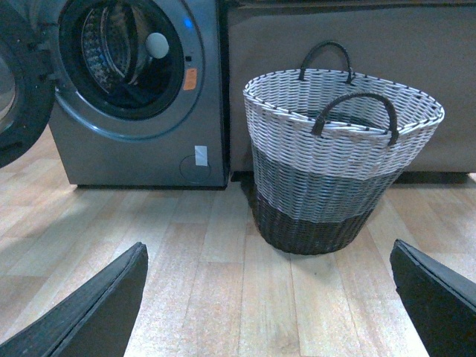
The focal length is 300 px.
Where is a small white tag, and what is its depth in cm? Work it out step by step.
Pixel: (201, 150)
Edge pixels: (200, 145), (201, 165)
Size in the image = √((201 - 200)² + (165 - 145)²) = 20 px
True size ≈ 6.5 cm
Distance from the camera = focal length × true size / size in the image = 300 × 6.5 / 20 = 97.5 cm
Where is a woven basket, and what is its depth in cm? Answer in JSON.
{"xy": [324, 169], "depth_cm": 60.7}
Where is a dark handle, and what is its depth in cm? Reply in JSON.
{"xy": [317, 126], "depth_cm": 54.4}
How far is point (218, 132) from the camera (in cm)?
92.0
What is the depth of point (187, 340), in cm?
59.4
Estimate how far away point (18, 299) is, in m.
0.690
